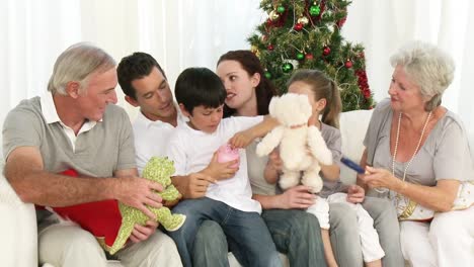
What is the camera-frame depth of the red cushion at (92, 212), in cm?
213.9
